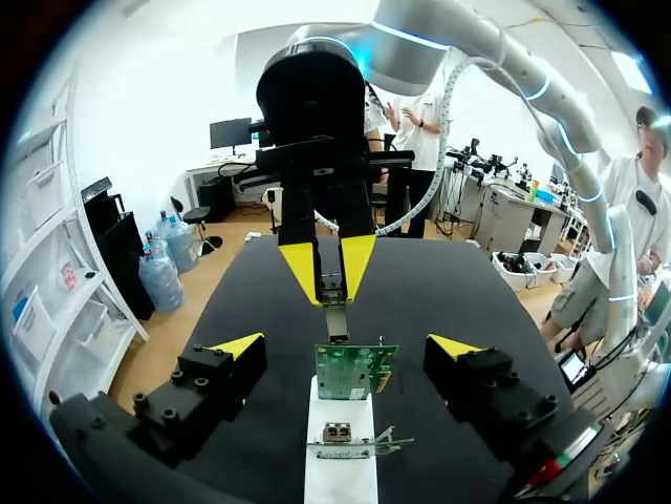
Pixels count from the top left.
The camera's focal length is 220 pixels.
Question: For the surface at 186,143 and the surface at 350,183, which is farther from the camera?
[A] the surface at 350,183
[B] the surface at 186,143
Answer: [B] the surface at 186,143

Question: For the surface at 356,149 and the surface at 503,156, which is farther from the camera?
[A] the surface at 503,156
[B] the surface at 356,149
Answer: [A] the surface at 503,156

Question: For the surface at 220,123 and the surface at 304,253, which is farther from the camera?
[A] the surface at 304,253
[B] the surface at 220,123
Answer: [B] the surface at 220,123

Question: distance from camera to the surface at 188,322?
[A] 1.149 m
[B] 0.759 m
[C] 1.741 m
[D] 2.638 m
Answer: [A] 1.149 m

